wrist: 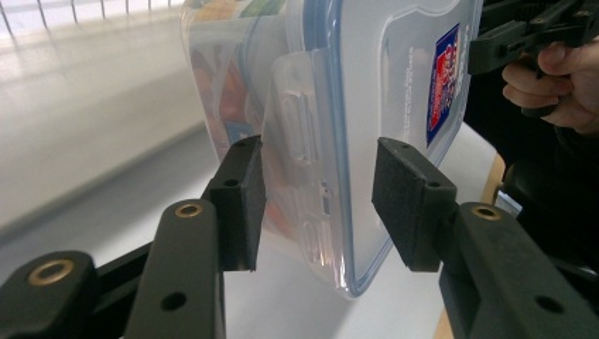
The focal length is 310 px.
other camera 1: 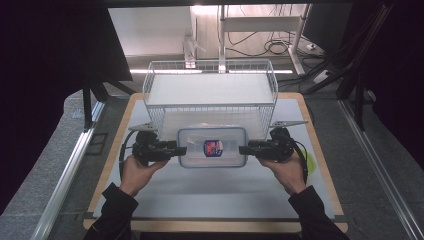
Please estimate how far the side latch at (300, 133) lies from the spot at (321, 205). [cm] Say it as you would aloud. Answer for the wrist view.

three centimetres

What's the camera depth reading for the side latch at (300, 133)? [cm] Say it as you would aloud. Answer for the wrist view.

eleven centimetres

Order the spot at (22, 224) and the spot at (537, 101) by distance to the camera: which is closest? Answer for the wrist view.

the spot at (22, 224)

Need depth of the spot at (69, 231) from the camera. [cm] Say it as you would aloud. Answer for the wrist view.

twenty centimetres

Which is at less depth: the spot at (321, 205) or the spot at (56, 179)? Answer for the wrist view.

the spot at (321, 205)

